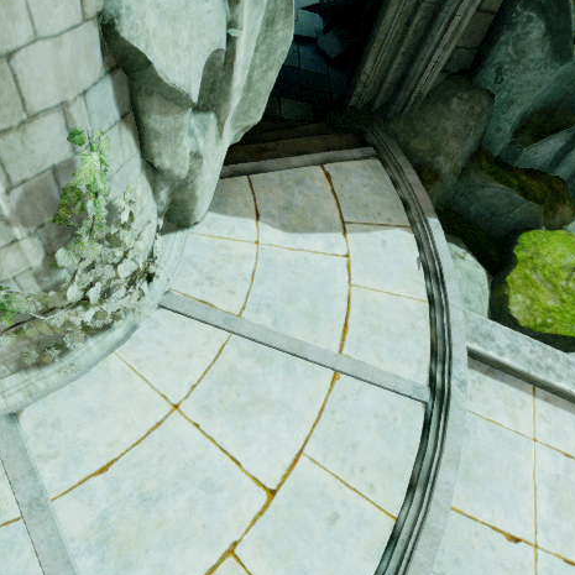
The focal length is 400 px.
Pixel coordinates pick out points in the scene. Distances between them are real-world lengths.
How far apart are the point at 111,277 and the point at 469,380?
16.0ft

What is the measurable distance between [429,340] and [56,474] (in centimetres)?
487

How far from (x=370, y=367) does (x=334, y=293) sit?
118cm

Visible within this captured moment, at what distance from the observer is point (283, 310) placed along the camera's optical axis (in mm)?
5399

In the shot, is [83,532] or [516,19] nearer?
[83,532]

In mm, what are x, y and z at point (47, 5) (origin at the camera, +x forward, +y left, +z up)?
(2062, 1244, 1455)

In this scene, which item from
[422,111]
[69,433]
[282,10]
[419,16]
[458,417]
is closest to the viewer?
[69,433]

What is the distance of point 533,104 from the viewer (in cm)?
744

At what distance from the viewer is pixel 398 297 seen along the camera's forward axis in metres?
6.02

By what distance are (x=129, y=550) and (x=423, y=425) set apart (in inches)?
140

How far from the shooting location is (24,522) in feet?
11.4

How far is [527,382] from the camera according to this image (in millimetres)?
5800

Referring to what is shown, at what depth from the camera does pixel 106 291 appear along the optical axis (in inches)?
167

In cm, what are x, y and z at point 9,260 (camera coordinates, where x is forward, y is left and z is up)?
(287, 207, 20)

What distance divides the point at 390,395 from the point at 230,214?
347cm

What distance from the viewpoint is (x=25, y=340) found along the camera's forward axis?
3691mm

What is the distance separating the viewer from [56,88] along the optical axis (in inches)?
93.6

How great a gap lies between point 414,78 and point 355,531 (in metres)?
7.08

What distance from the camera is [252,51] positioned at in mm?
4242

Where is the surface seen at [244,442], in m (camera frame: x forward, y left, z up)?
(4.36, 0.49, -1.74)

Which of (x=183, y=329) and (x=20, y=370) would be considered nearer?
(x=20, y=370)

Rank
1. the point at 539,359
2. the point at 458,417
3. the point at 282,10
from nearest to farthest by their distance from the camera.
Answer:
1. the point at 282,10
2. the point at 458,417
3. the point at 539,359

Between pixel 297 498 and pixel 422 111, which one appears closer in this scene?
pixel 297 498
